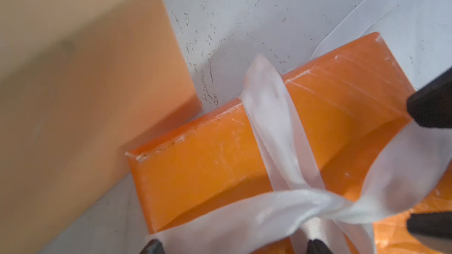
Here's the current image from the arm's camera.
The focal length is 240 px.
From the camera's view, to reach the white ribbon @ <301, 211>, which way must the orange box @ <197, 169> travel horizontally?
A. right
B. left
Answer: A
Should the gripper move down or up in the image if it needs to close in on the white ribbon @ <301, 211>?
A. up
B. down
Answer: A
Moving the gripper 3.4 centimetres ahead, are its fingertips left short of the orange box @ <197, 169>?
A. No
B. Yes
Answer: A
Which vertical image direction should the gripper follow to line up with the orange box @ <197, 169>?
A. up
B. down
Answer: A
